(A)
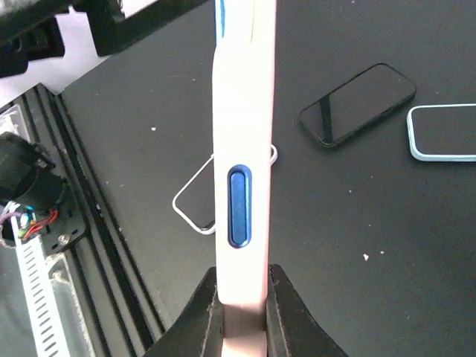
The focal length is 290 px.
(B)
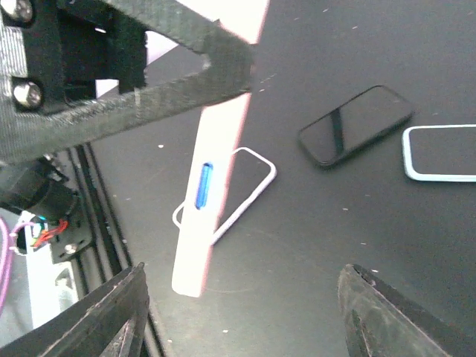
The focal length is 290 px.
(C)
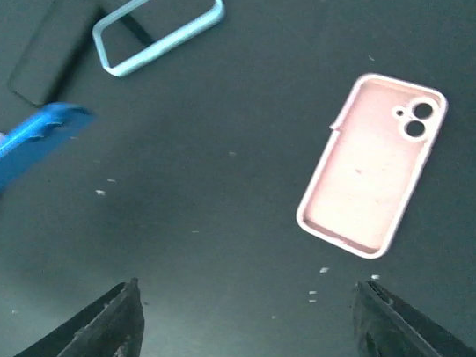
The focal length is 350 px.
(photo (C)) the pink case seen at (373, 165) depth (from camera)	294 mm
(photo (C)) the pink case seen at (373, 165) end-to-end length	152 mm
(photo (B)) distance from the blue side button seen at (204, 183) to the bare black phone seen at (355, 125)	351 mm
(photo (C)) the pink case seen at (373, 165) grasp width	81 mm
